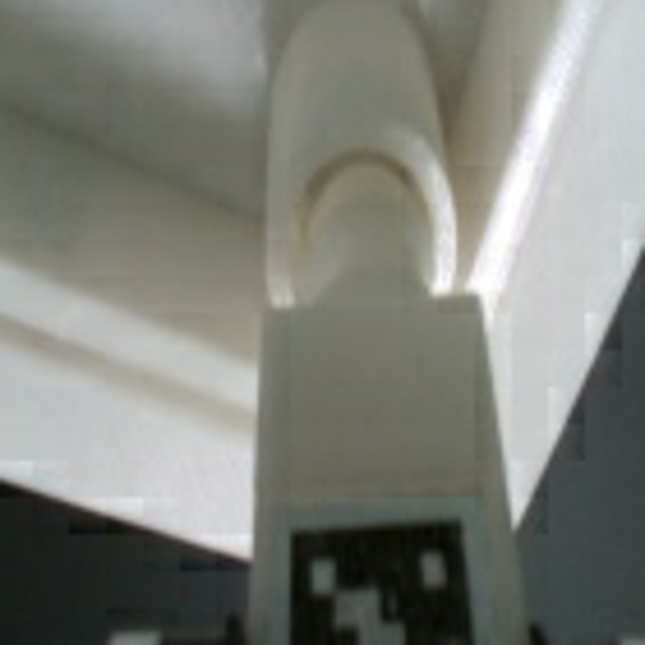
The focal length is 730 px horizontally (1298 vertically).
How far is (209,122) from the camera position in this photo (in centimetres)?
14.5

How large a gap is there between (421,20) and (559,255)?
1.43 inches

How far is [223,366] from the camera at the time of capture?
0.134 m

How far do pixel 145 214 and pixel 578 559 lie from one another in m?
0.128

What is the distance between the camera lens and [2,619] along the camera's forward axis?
0.201 m

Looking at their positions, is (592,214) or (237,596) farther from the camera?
(237,596)

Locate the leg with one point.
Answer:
[384,398]

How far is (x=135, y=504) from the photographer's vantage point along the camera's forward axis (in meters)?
0.146

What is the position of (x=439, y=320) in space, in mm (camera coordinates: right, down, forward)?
(14, 0, 86)

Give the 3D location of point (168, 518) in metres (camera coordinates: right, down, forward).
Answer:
(-0.031, 0.022, 0.148)

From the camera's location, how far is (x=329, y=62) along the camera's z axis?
5.00 inches

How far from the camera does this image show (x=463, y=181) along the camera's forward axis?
13.5cm

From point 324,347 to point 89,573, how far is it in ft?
0.430

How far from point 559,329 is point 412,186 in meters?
0.040

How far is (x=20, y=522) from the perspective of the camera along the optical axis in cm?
18.7

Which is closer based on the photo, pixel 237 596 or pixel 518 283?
pixel 518 283

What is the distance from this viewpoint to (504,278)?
0.128 metres
